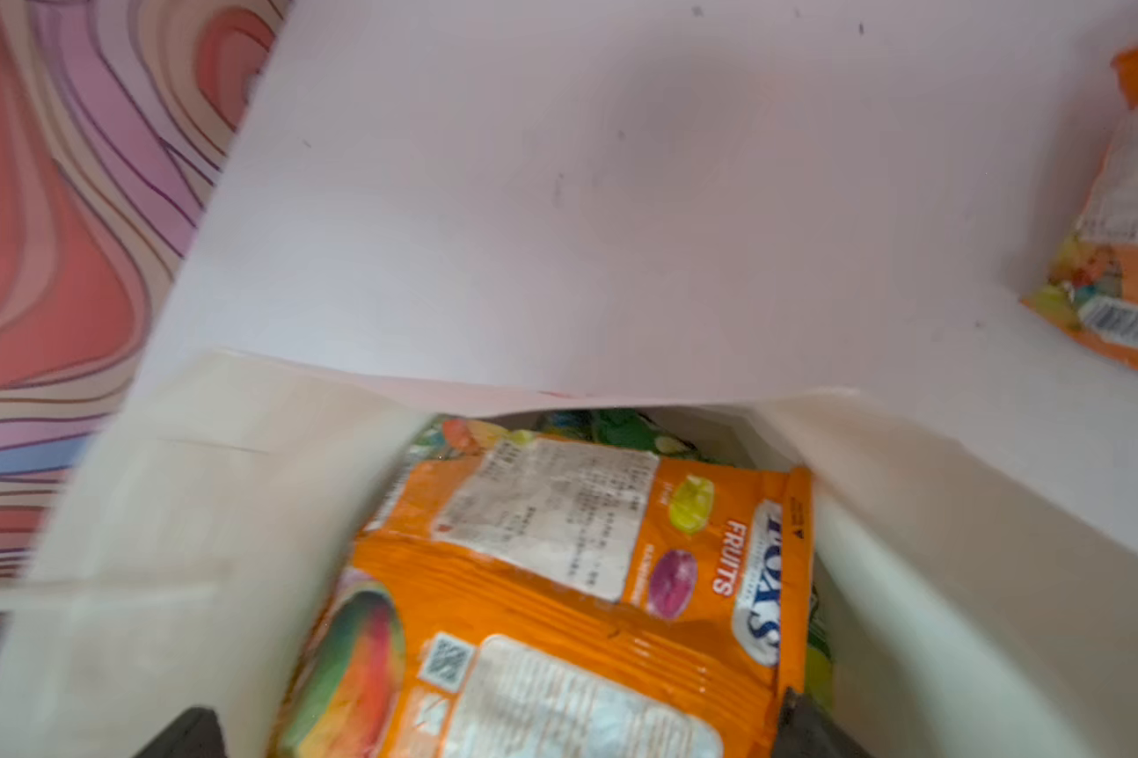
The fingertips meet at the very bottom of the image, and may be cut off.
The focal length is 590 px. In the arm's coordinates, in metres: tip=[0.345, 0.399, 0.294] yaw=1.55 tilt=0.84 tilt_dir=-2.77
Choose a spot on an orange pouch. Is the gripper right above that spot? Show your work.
Orange pouch: pixel (549, 666)
Spot straight below the gripper: (577, 683)
Offset right in the picture ≈ -0.007 m
Offset up in the picture ≈ 0.003 m
Picture right, in the arm's axes = (cos(yaw), sin(yaw)) = (cos(1.55), sin(1.55)) = (0.021, 1.000)
Picture up, in the arm's axes = (-sin(yaw), cos(yaw)) = (-1.000, 0.021)
Move = offset right * picture right + offset up * picture up = -0.007 * (0.021, 1.000) + 0.003 * (-1.000, 0.021) = (-0.003, -0.007) m
Target = tip + move = (0.345, 0.399) + (-0.003, -0.007) = (0.342, 0.392) m
Distance to move = sqrt((-0.003)^2 + (-0.007)^2) = 0.008 m
Lined up (within 0.02 m)? 0.008 < 0.02, so yes
